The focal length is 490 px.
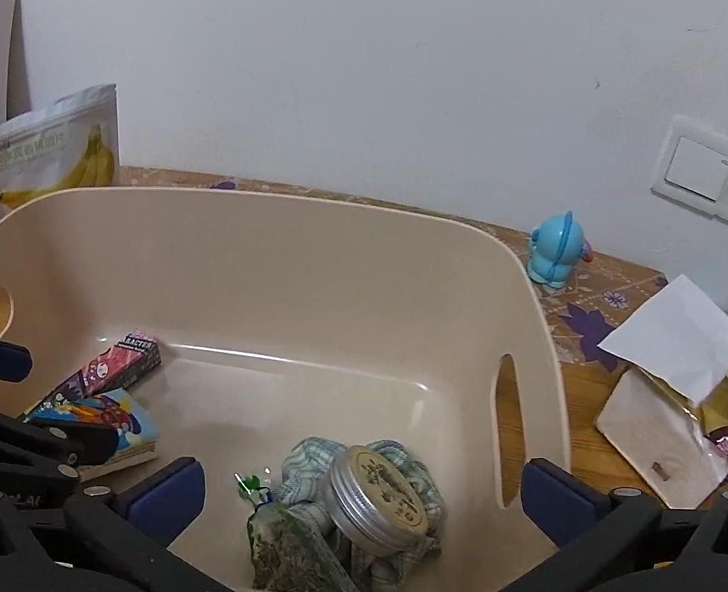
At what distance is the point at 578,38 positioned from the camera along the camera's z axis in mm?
390

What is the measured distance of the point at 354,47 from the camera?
17.58 inches

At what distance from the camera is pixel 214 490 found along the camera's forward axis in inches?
9.75

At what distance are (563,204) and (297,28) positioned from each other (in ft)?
1.073

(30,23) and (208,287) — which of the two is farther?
(30,23)

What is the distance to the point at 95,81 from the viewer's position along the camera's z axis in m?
0.513

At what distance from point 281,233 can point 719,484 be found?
0.992 feet

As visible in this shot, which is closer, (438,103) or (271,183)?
(438,103)

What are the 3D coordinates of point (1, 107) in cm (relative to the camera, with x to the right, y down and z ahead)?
(-47.7, -26.6, 49.5)

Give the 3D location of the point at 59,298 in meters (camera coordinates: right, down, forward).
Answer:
(-0.207, -0.003, 0.292)

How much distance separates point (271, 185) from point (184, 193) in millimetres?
282

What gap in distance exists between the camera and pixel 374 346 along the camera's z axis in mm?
313

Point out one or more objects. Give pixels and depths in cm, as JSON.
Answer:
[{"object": "wooden table", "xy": [586, 412], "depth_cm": 32.0}, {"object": "blue toy", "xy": [553, 250], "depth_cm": 41.4}, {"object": "round tin", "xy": [377, 505], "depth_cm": 19.2}, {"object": "wall switch", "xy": [719, 177], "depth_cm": 41.5}, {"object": "banana-chip pouch", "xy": [55, 153], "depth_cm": 33.4}, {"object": "green checked cloth", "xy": [307, 466], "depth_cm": 24.0}]

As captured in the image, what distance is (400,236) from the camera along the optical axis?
0.271 metres

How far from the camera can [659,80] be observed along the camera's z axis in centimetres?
38.8

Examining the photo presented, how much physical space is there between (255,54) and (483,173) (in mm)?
268

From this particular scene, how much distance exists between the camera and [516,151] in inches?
18.56

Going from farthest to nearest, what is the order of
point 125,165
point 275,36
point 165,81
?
point 125,165 > point 165,81 > point 275,36
